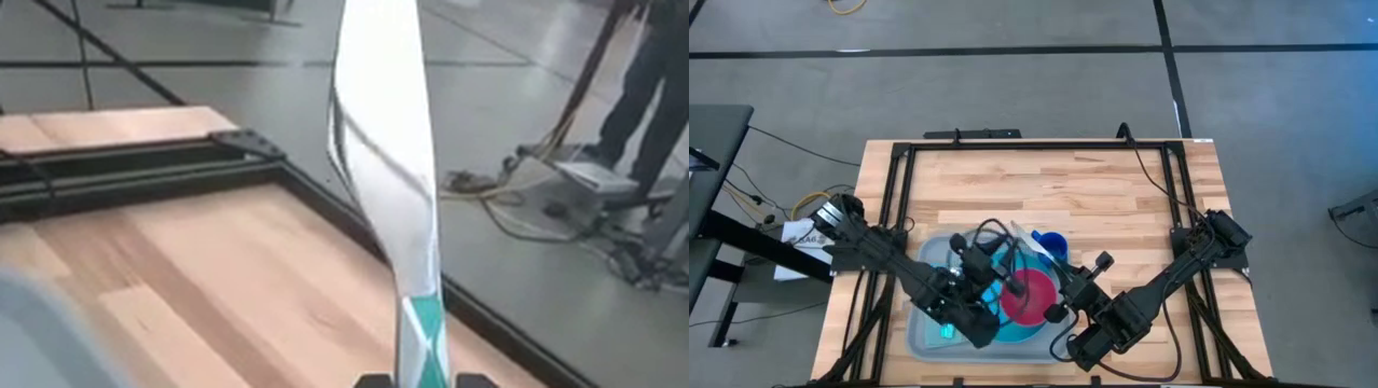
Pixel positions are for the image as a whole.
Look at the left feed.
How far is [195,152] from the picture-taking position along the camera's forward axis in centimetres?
77.1

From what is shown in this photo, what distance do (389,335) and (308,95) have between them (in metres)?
3.328

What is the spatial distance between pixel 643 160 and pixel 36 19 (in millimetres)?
2864

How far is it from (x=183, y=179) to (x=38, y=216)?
0.143 metres

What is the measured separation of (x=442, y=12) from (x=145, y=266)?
5430 mm

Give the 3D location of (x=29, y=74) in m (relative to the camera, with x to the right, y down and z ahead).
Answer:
(-1.254, -0.470, 3.139)

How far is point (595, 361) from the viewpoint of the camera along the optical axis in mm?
2430

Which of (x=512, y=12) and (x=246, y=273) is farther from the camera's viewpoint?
(x=512, y=12)

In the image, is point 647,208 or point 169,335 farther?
point 647,208

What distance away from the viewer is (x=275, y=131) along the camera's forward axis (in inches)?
132.39

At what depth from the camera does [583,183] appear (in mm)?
3538

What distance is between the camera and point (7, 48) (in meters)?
3.270

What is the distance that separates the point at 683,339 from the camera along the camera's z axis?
2752mm

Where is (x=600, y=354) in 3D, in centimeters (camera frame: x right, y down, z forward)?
(83.8, 52.4, 248.8)

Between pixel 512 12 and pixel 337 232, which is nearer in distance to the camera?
pixel 337 232

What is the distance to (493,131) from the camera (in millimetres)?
4229

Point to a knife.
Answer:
(394,124)

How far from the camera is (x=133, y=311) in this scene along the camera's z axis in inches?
21.44
